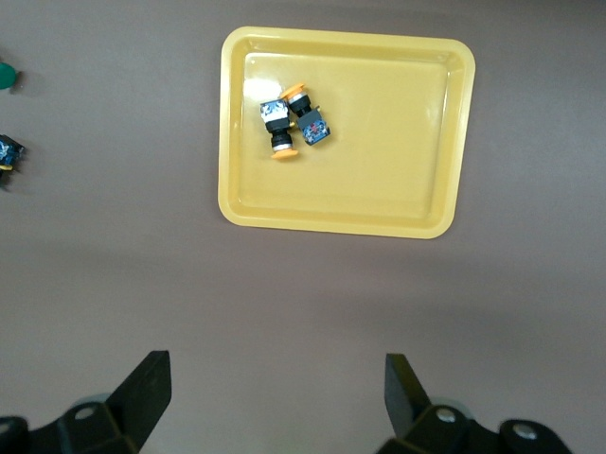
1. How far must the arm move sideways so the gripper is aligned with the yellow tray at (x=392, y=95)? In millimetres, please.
136 mm to the right.
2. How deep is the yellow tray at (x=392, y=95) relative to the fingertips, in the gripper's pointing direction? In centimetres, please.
~37.1 cm.
